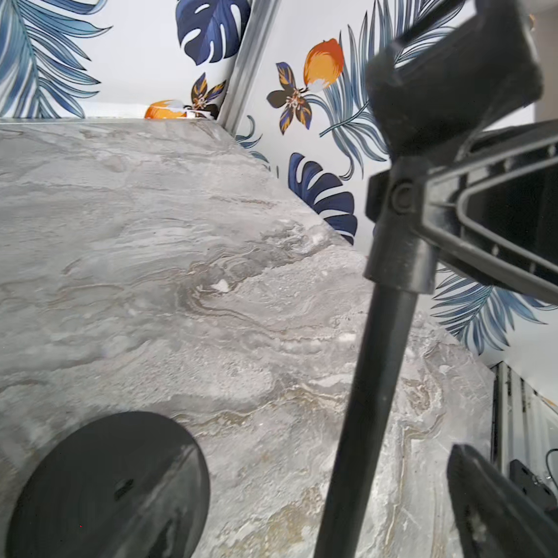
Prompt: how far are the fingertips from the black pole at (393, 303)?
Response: approximately 50mm

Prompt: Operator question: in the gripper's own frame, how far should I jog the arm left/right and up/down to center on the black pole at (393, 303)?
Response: right: 22mm, up: 32mm

